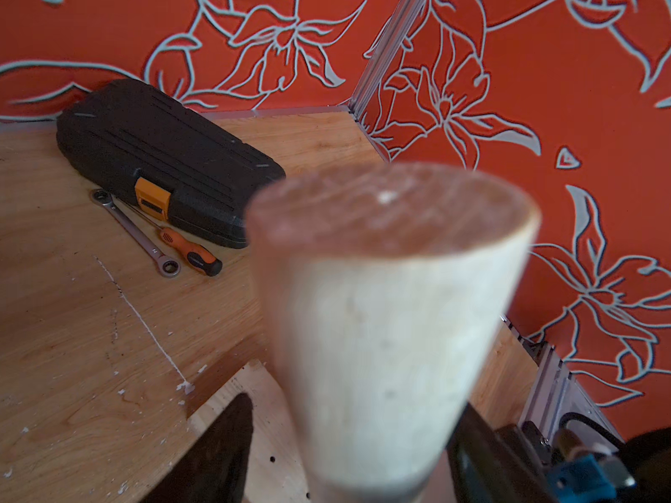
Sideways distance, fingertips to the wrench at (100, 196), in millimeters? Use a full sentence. The left/right displacement of the wrench at (100, 196) relative to the tool tip is 311 mm to the left.
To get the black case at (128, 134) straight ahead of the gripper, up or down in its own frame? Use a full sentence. In the end effector's frame, pointing straight at the black case at (128, 134) requires the gripper to move up.
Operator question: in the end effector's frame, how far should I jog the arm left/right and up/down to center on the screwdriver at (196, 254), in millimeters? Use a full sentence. The alignment correction needed for the screwdriver at (196, 254) in the end effector's frame is 190 mm to the left and 81 mm down.
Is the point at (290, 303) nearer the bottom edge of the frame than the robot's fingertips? No.
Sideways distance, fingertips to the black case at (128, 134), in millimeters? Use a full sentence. The left/right displacement of the black case at (128, 134) relative to the tool tip is 263 mm to the left.
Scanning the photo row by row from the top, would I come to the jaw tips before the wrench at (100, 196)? No.
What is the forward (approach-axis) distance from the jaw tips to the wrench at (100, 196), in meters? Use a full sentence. The gripper's remaining advance to be level with the wrench at (100, 196) is 0.28 m.
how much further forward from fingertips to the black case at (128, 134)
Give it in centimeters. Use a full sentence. Along the tool axis, the black case at (128, 134) sits beyond the tool tip by 30 cm.
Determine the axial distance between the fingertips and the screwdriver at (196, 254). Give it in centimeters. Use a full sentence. In the gripper's forward direction, the gap from the tips to the screwdriver at (196, 254) measures 25 cm.
